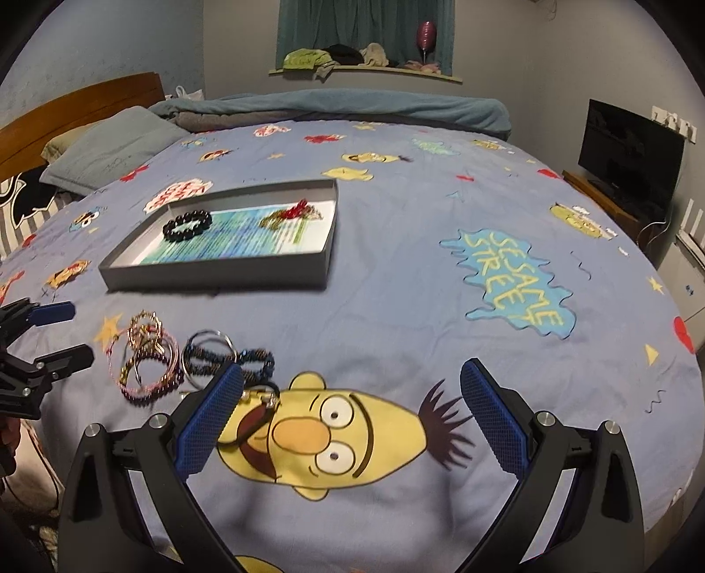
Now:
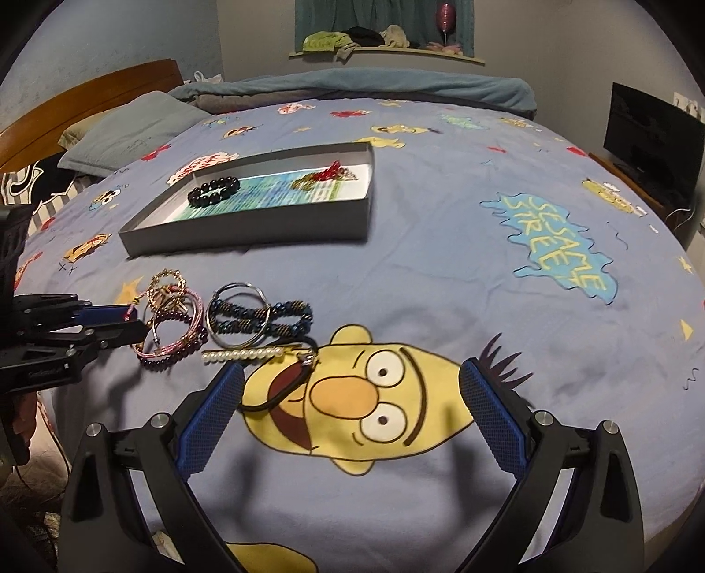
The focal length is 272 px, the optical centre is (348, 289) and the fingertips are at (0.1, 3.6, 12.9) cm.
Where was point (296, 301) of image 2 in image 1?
[260, 349]
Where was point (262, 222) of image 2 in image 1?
[230, 269]
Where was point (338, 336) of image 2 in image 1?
[296, 382]
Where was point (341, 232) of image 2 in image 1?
[302, 280]
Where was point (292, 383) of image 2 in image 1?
[258, 422]
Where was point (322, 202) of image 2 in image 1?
[284, 253]
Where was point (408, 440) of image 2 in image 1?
[356, 473]
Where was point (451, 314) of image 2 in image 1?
[398, 362]
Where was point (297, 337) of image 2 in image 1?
[261, 381]
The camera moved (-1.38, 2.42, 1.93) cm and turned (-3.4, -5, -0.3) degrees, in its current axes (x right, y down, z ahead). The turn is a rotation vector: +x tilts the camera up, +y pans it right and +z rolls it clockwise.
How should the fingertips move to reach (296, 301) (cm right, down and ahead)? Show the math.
In image 1: (260, 349)
Lens distortion: too large to triangulate
Depth by eye ≈ 17.7 cm
Right of the camera = (x - centre x) · depth / focal length = (296 - 348) · 17.7 / 272 = -3.4 cm
Down from the camera = (y - centre y) · depth / focal length = (301 - 289) · 17.7 / 272 = 0.8 cm
From the fingertips = (right, down, depth) - fingertips = (-3.4, 0.8, 17.7) - (0.1, 3.6, 12.9) = (-3.5, -2.8, 4.8) cm
If I closed now, would that point be between the fingertips? no
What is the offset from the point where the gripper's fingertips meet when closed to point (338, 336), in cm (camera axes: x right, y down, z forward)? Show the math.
In image 1: (296, 382)
Lens distortion: too large to triangulate
Depth by eye ≈ 16.2 cm
Right of the camera = (x - centre x) · depth / focal length = (338 - 348) · 16.2 / 272 = -0.6 cm
Down from the camera = (y - centre y) · depth / focal length = (336 - 289) · 16.2 / 272 = 2.8 cm
From the fingertips = (right, down, depth) - fingertips = (-0.6, 2.8, 16.2) - (0.1, 3.6, 12.9) = (-0.7, -0.8, 3.3) cm
If I closed now, would that point be between the fingertips? no
